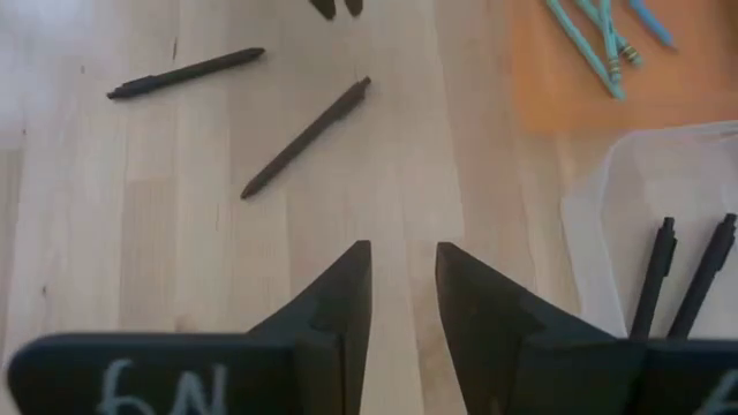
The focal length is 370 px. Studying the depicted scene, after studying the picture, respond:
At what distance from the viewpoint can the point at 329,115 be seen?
324 millimetres

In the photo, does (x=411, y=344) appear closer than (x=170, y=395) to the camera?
No

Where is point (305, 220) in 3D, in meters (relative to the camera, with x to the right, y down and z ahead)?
(-0.050, 0.010, 0.308)

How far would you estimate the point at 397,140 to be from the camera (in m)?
0.318

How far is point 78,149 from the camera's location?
336 millimetres

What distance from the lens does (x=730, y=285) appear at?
10.84 inches

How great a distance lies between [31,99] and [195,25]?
0.169m

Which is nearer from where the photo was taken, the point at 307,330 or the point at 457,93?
the point at 307,330

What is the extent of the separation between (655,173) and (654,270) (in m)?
0.079

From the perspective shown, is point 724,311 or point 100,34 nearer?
point 724,311

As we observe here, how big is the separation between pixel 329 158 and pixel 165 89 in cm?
16.9

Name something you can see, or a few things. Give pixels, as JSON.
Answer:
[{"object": "clear bin", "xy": [646, 183]}]

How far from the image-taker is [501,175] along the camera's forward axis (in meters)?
0.306

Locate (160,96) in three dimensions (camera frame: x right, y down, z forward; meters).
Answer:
(-0.189, -0.103, 0.341)

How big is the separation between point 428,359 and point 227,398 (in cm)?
26.6

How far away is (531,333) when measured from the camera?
0.203 ft

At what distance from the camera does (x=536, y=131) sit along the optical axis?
311 millimetres

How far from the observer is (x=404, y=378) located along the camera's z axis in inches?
10.94
